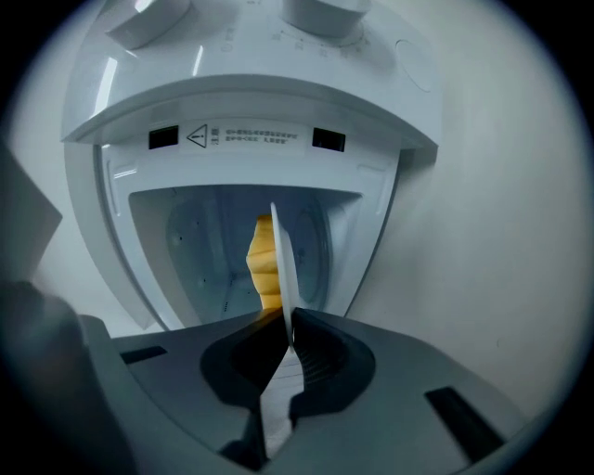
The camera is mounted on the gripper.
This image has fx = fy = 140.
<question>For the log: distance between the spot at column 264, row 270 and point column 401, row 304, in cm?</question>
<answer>13.7</answer>
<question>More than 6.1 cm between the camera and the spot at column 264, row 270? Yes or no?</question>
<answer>Yes</answer>
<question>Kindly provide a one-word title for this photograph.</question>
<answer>Appliance</answer>
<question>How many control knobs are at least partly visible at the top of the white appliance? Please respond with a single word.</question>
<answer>Two</answer>
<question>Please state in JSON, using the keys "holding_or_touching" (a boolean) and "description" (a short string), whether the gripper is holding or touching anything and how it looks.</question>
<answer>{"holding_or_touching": true, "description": "a thin, pale, flat object seen nearly edge-on, with a yellow object beside it"}</answer>
